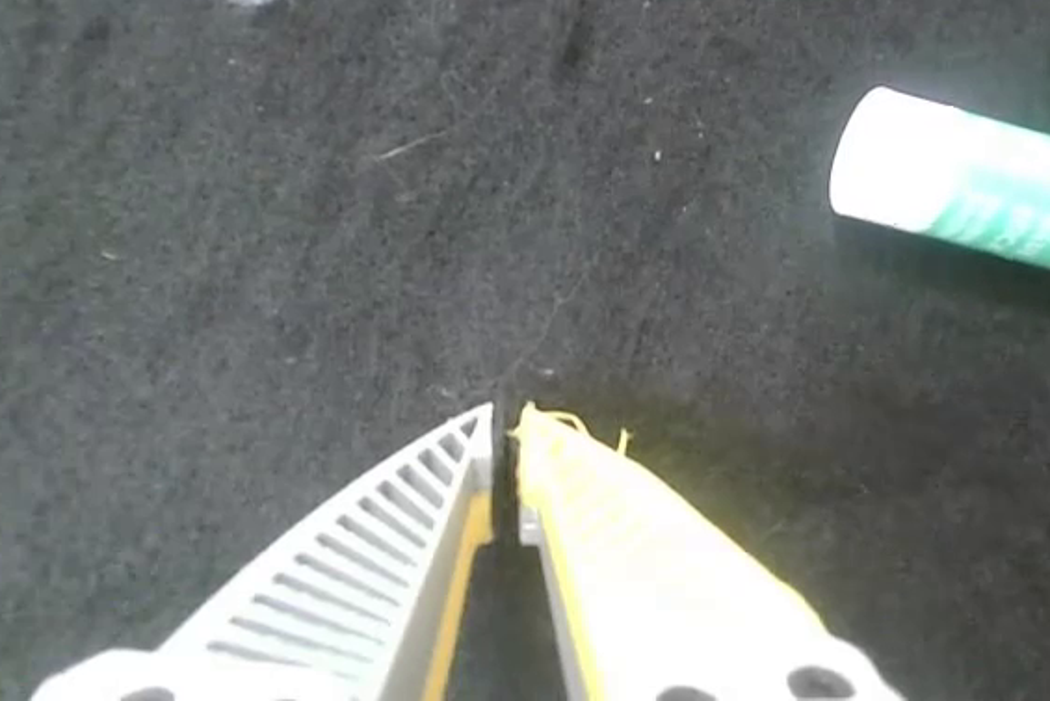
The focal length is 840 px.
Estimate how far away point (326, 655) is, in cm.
8.2
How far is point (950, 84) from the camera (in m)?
0.16
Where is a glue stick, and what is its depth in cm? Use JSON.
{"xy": [1004, 207], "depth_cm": 14.0}
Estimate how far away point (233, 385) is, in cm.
15.3
